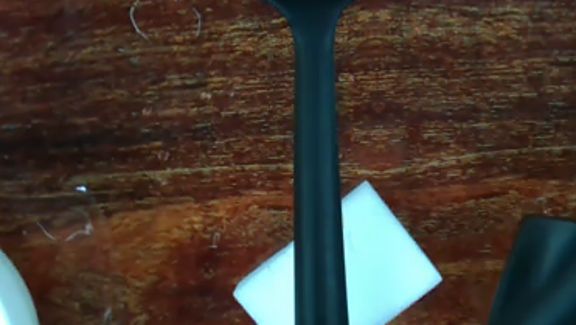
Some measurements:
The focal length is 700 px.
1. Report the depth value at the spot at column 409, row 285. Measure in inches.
15.5
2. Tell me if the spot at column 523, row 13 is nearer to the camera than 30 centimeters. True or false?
false
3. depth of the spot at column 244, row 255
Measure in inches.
16.8
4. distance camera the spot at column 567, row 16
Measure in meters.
0.406
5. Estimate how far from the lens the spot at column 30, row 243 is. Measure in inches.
17.0
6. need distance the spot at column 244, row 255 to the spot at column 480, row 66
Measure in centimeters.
18.0
